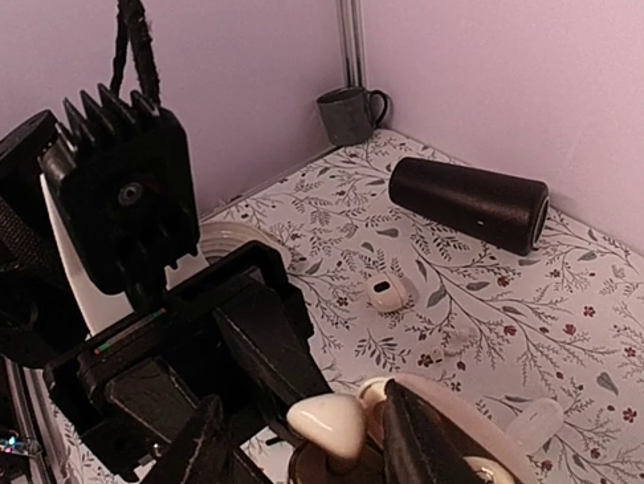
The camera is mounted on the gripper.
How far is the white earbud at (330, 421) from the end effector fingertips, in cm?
0.6cm
